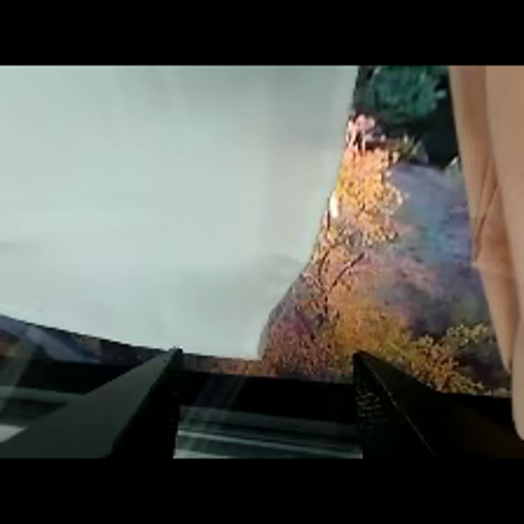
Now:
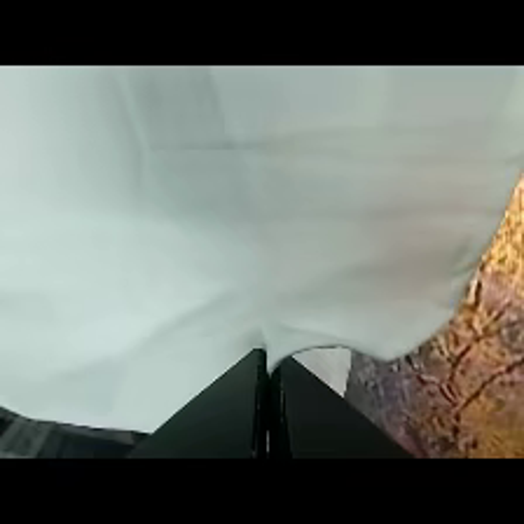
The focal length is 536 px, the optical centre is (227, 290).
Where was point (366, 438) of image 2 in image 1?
on the gripper
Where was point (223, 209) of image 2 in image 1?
[176, 204]
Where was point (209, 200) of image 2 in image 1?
[167, 198]
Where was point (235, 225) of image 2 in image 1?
[184, 214]
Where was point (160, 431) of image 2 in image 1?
on the gripper
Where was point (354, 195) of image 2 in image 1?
[255, 196]
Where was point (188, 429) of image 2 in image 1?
on the gripper
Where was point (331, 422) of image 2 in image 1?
on the gripper
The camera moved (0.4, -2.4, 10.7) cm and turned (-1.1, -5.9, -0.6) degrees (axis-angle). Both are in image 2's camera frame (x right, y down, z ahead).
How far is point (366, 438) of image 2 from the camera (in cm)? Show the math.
In image 1: it moves with the camera, so can't triangulate
Depth: about 10.9 cm
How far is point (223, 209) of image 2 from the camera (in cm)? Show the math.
In image 1: (176, 204)
Lens distortion: small
Without the rotation = (176, 204) rotated by (1.1, 5.9, 0.6) degrees = (232, 194)
Parallax in y = 194 - 209 = -15 px
Pixels from centre = 194 - 290 = -96 px
Depth = (focal length * move down - pixels from centre * move ahead) / parallax = (536 * (-2.4) - (-96) * 10.7) / (-15) = (-1286.4 - (-1027.2)) / (-15) = -259.2 / (-15) = 17.3 cm
